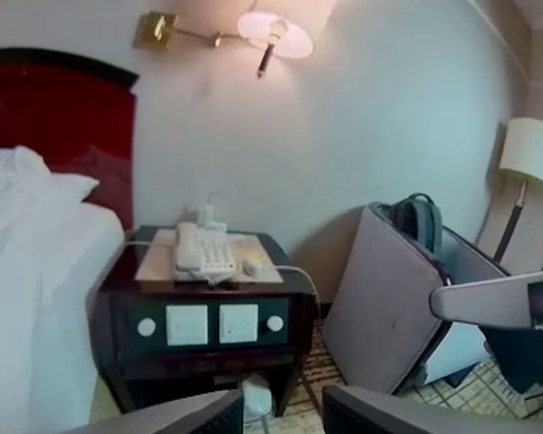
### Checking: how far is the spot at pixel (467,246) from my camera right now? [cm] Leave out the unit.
92.6

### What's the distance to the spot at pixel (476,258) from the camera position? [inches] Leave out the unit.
34.0

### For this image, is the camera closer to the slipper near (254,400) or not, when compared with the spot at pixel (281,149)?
yep

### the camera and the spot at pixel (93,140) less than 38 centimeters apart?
nope

